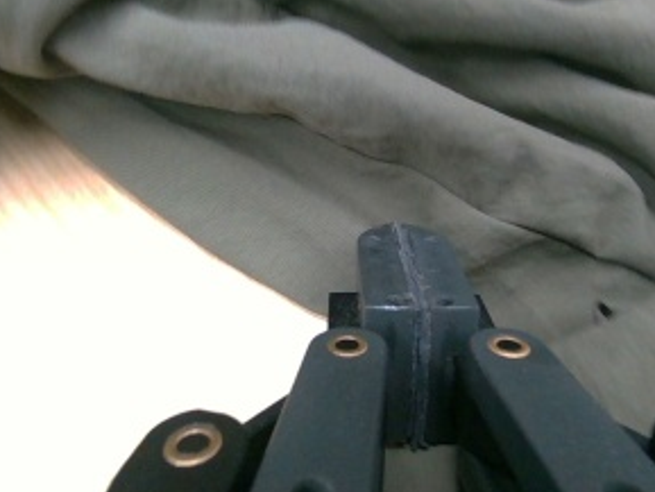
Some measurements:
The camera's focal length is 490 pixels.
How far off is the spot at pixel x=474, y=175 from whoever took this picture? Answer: 4.4 inches
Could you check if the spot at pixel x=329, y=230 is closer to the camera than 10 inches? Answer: yes
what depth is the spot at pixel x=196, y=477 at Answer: 2.0 inches
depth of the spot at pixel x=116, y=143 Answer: 4.9 inches
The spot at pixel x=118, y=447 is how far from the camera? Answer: 4.4 inches
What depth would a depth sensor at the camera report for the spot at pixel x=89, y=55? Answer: 4.6 inches
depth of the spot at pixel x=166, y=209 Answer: 4.5 inches
